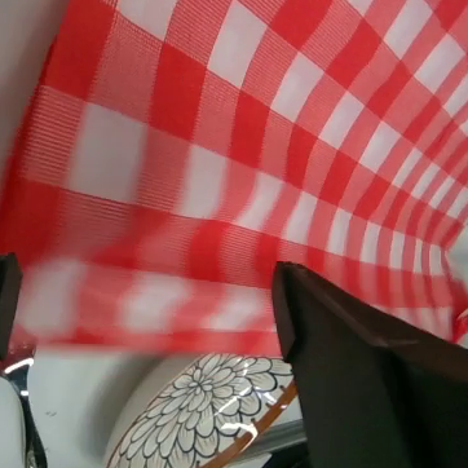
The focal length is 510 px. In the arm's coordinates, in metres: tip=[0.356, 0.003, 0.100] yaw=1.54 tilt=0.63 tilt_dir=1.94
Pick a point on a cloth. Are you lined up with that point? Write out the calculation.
Cloth: at (301, 80)
Spot straight below the gripper: (47, 165)
Gap right in the picture ≈ 0.148 m
Gap up in the picture ≈ -0.003 m
Picture right, in the arm's axes = (cos(yaw), sin(yaw)) = (cos(1.54), sin(1.54)) = (0.031, 1.000)
Picture up, in the arm's axes = (-sin(yaw), cos(yaw)) = (-1.000, 0.031)
Move = gap right × picture right + gap up × picture up = 0.148 × (0.031, 1.000) + (-0.003) × (-1.000, 0.031) = (0.008, 0.148) m
Goal = tip + move = (0.356, 0.003) + (0.008, 0.148) = (0.364, 0.151) m
Length of the move = √(0.008² + 0.148²) = 0.148 m
Lined up (within 0.02 m)? 0.148 ≥ 0.02, so no
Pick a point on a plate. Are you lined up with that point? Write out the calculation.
Plate: at (216, 402)
Spot straight below the gripper: (47, 165)
Gap right in the picture ≈ 0.122 m
Gap up in the picture ≈ -0.294 m
Picture right, in the arm's axes = (cos(yaw), sin(yaw)) = (cos(1.54), sin(1.54)) = (0.031, 1.000)
Picture up, in the arm's axes = (-sin(yaw), cos(yaw)) = (-1.000, 0.031)
Move = gap right × picture right + gap up × picture up = 0.122 × (0.031, 1.000) + (-0.294) × (-1.000, 0.031) = (0.298, 0.113) m
Goal = tip + move = (0.356, 0.003) + (0.298, 0.113) = (0.654, 0.116) m
Length of the move = √(0.298² + 0.113²) = 0.319 m
Lined up (within 0.02 m)? 0.319 ≥ 0.02, so no
